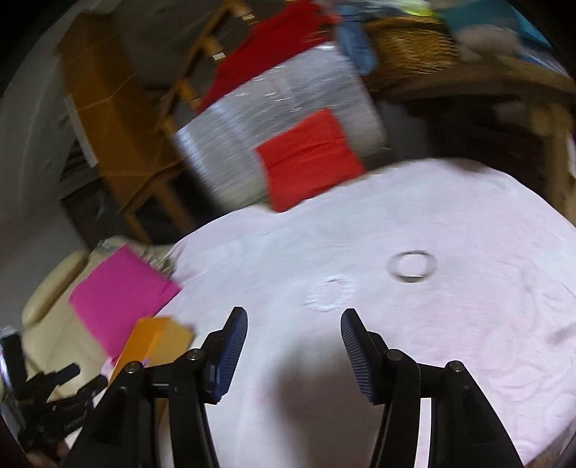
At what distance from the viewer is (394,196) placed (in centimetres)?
44.7

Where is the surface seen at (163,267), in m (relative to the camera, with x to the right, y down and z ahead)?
(-0.497, 0.051, 0.758)

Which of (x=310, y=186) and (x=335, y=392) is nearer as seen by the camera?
(x=335, y=392)

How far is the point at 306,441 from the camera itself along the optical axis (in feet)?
0.522

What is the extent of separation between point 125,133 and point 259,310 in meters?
1.174

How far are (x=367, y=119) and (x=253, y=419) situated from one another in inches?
43.81

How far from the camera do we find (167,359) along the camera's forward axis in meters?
0.322

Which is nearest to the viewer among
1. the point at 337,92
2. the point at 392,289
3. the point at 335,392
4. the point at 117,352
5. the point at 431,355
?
the point at 431,355

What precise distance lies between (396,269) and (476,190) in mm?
257

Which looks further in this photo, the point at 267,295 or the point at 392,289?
the point at 267,295

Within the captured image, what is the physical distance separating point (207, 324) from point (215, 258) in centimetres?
34.3

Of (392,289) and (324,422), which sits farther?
(392,289)

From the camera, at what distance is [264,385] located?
0.789ft

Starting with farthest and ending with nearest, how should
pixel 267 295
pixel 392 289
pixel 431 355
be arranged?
1. pixel 267 295
2. pixel 392 289
3. pixel 431 355

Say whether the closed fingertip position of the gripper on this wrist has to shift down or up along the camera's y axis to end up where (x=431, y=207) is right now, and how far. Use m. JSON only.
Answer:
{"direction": "up", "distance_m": 0.122}

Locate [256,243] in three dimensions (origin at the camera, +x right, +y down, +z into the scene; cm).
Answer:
(-9.9, -2.9, 62.9)

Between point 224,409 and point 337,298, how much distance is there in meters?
0.221

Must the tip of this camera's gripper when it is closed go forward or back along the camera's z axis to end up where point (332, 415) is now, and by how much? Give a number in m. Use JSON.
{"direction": "forward", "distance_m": 0.043}

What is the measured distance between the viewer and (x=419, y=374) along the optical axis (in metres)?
0.065

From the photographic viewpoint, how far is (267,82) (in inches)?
31.56

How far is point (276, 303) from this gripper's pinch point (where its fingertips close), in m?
0.234

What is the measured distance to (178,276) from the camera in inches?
31.09

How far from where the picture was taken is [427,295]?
227mm

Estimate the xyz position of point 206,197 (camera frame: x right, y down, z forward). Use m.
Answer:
(-0.498, -0.331, 1.200)

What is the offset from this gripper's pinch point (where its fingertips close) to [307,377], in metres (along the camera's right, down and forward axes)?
(0.017, 0.103, 0.094)

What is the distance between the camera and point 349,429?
0.500 feet

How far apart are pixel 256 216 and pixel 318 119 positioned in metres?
0.533
